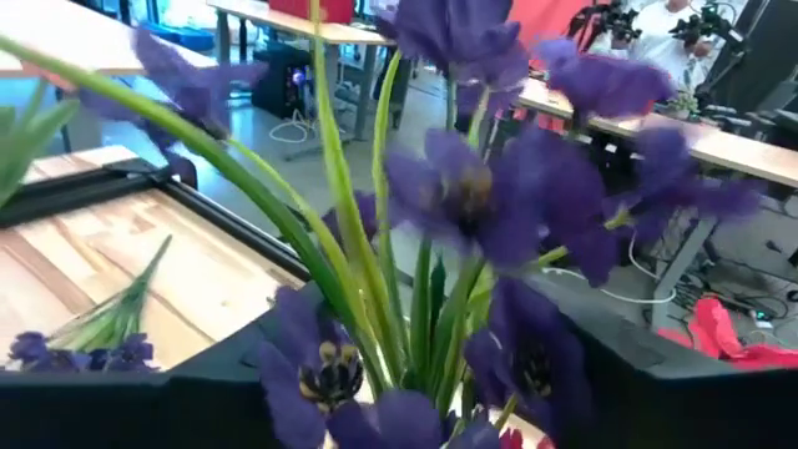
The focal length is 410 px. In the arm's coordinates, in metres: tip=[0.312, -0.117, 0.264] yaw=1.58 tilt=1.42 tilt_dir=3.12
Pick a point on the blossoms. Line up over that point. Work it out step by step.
Blossoms: at (474, 198)
Where the gripper would land: below the image
Offset right in the image ≈ -0.002 m
Offset up in the image ≈ -0.017 m (measured in the arm's xy plane; from this camera angle, the point appears above the landing spot)
Image right, in the arm's axes = (cos(yaw), sin(yaw)) = (cos(1.58), sin(1.58)) = (-0.009, 1.000)
Image up, in the arm's axes = (-sin(yaw), cos(yaw)) = (-1.000, -0.009)
Move = offset right × image right + offset up × image up = -0.002 × (-0.009, 1.000) + (-0.017) × (-1.000, -0.009) = (0.017, -0.002) m
New position = tip + move = (0.312, -0.117) + (0.017, -0.002) = (0.329, -0.119) m
Distance to move = √(0.017² + (-0.002)²) = 0.017 m
Already lined up (within 0.02 m)? 0.017 < 0.02, so yes
